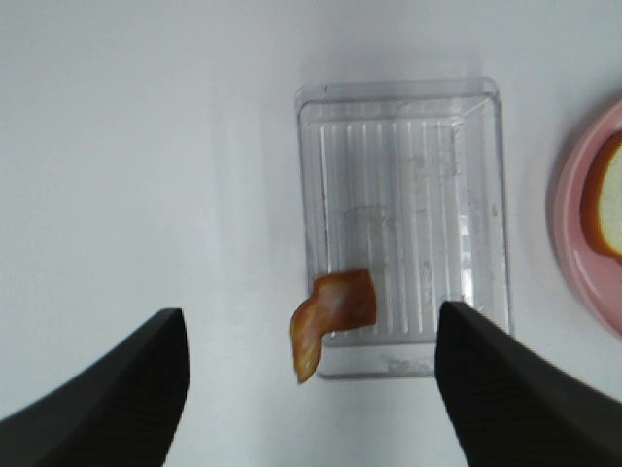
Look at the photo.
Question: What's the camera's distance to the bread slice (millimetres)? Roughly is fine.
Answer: 341 mm.

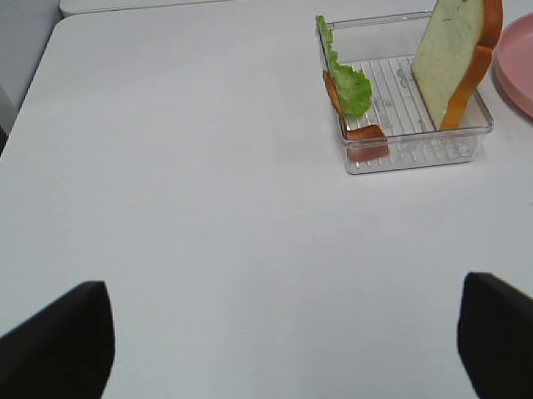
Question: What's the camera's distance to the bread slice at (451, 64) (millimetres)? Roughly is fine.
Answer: 464 mm.

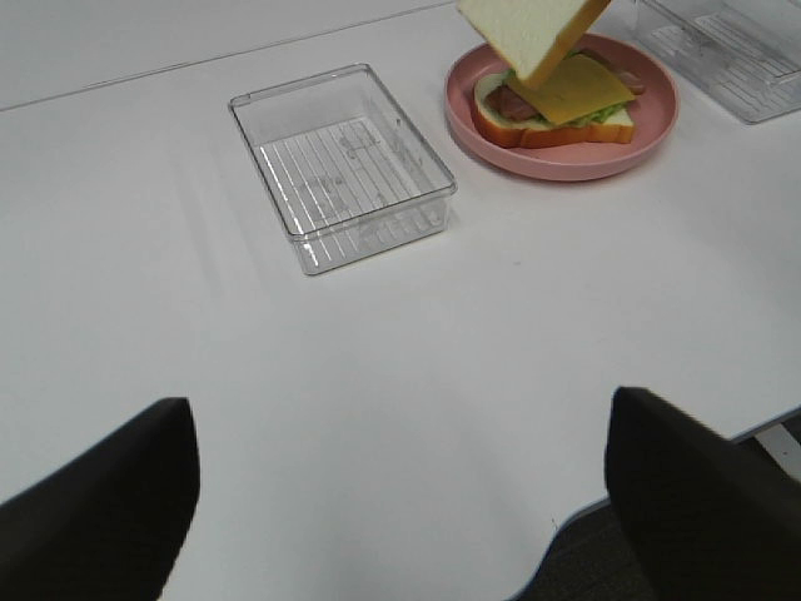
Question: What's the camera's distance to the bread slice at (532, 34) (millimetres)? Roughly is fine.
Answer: 487 mm.

